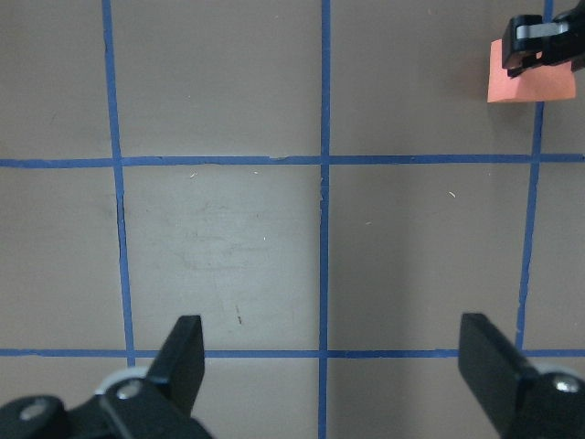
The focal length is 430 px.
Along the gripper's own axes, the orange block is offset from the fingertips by 0.22 metres to the right, 0.11 metres up and 0.29 metres forward.
